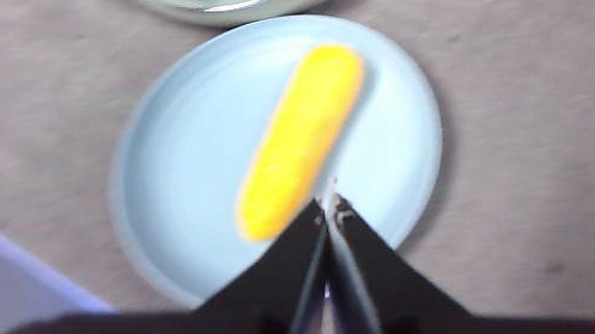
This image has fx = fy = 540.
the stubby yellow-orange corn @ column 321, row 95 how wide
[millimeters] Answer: 39 millimeters
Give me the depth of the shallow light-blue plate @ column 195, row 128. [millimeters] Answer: 368 millimeters
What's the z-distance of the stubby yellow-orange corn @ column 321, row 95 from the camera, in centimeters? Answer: 32.8 centimeters
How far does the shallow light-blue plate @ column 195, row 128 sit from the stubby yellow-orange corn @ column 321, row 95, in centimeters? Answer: 9.7 centimeters
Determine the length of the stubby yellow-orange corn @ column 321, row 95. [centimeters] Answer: 13.3 centimeters
